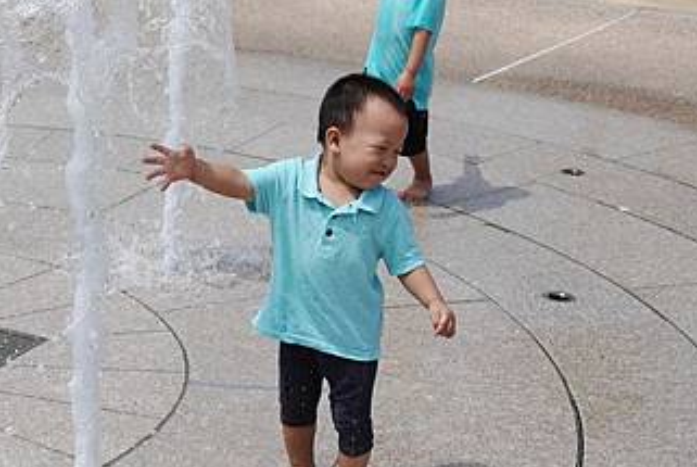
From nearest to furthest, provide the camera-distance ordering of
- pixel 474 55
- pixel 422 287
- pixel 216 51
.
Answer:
pixel 422 287 < pixel 216 51 < pixel 474 55

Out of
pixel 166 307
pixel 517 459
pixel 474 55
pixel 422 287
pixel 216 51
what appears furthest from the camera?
pixel 474 55

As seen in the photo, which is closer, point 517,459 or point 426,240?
point 517,459

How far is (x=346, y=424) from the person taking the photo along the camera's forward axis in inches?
175

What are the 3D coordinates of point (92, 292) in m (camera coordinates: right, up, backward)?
(-0.77, -0.18, -4.44)

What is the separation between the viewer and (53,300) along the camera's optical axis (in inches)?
237

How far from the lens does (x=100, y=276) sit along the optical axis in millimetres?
4477

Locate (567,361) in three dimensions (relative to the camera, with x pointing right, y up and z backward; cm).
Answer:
(85, -50, -582)

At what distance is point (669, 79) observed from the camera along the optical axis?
405 inches

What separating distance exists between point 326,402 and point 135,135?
339 cm

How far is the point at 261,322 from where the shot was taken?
4.42 meters

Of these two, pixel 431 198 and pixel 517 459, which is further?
pixel 431 198

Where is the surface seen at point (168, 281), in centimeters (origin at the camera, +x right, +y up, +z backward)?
(-78, -21, -634)

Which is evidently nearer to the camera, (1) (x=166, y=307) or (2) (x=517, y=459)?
(2) (x=517, y=459)

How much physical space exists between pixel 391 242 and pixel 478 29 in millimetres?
7338

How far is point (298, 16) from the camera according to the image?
454 inches

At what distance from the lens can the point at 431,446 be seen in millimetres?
5085

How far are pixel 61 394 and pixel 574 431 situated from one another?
5.95 ft

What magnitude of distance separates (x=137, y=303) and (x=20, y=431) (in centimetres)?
123

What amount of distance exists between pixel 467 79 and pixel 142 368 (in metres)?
5.12

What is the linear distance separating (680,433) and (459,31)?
640 centimetres

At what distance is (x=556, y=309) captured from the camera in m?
6.30

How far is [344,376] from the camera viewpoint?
4.37 metres
